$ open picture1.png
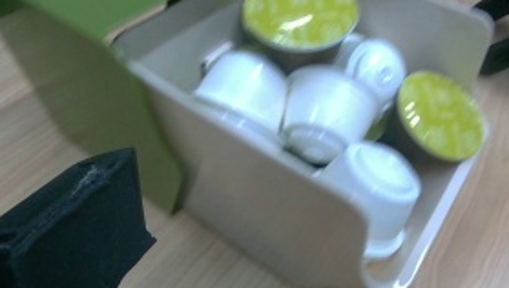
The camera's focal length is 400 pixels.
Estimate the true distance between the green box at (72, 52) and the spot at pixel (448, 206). 7.4 in
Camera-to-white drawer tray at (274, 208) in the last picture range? 6.4 in
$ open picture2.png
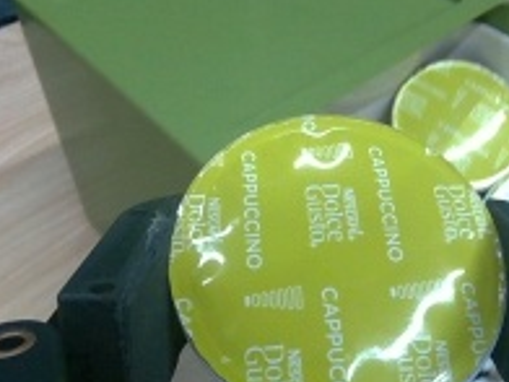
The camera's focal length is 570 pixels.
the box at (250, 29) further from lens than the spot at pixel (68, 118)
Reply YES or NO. NO
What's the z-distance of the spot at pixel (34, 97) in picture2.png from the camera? 14.5 in
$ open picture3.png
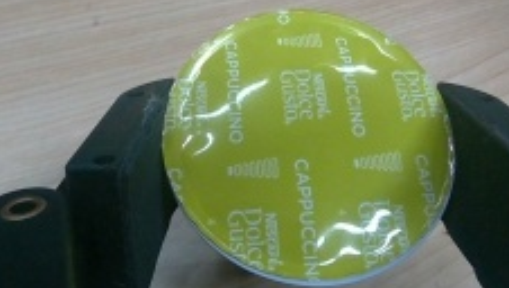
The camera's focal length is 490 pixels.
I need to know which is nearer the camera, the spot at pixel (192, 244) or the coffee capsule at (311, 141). the coffee capsule at (311, 141)
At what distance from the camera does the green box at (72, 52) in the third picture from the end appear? 7.3 in
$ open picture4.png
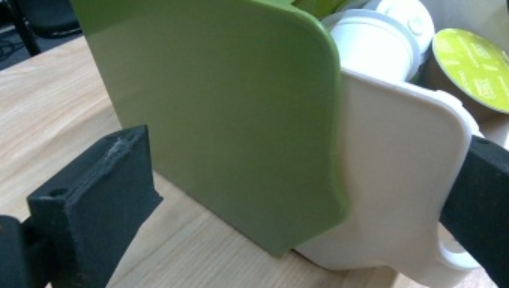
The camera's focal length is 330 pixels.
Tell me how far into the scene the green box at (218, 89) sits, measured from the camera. 4.4 in
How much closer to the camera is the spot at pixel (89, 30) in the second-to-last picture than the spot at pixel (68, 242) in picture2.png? 4.7 in
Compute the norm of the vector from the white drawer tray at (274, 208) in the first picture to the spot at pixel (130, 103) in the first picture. 3.0 in
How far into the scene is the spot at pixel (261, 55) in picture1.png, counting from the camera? 7.7 in
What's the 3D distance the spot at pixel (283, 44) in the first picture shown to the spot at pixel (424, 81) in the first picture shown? 3.3 in
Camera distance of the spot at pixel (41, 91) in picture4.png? 10.9 in
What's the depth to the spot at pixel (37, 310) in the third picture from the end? 10.4 in
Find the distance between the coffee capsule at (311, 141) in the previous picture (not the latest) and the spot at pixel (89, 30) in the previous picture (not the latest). 4.5 in
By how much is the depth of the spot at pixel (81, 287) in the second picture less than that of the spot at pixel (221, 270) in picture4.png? 3.6 in
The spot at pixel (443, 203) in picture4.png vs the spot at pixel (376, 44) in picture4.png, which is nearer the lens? the spot at pixel (443, 203) in picture4.png
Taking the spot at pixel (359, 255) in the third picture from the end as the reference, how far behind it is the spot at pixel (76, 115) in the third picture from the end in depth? 5.1 in
